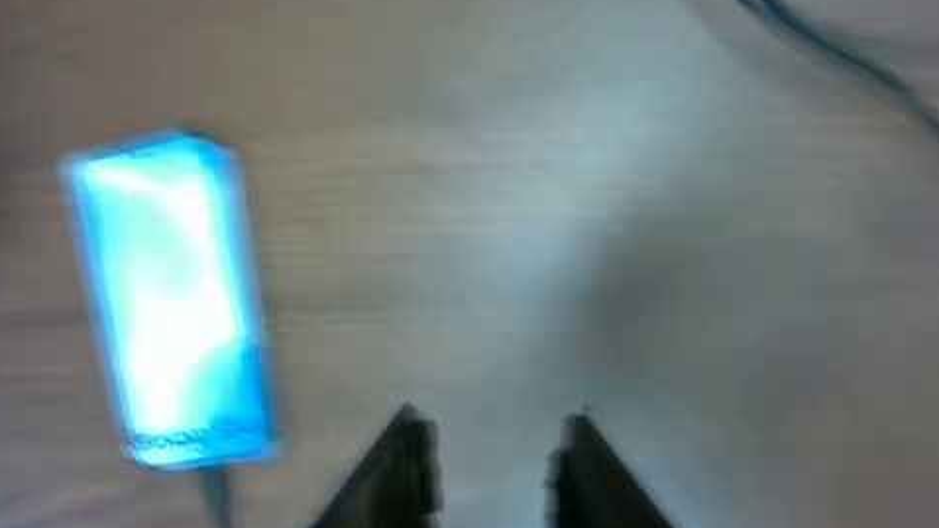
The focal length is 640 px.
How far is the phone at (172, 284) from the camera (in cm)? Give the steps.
True size ≈ 16.3 cm
Opposite edges: (144, 138), (208, 464)
Apparent size = √((208 - 144)² + (464 - 138)²) = 332 px
Distance from the camera = focal length · true size / apparent size = 640 · 16.3 / 332 = 31.4 cm
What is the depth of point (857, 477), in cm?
27.2
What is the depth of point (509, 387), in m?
0.294
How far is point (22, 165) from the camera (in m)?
0.331
